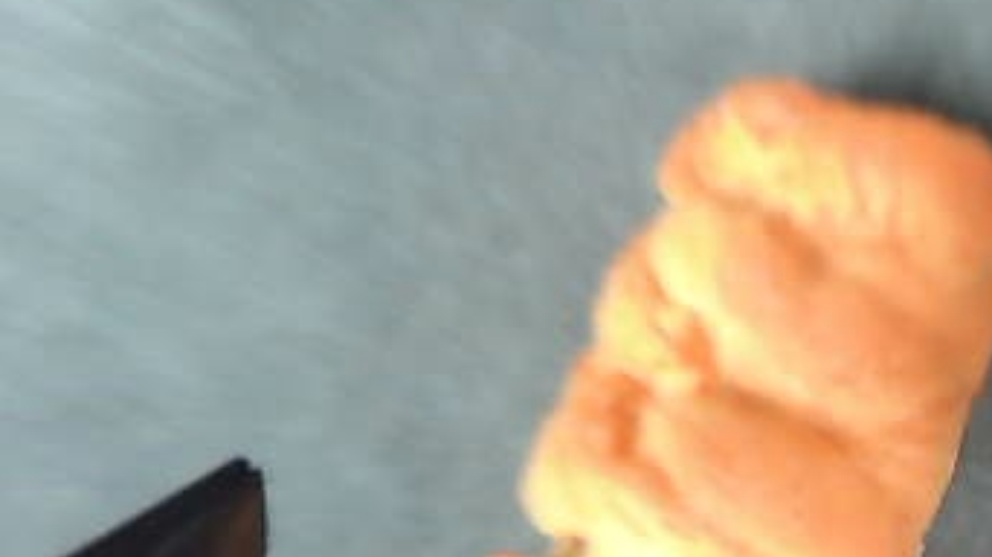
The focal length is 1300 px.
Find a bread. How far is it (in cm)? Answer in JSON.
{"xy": [746, 448], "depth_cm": 17.7}
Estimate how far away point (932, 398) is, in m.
0.178
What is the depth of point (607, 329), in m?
0.199
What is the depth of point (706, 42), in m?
0.233
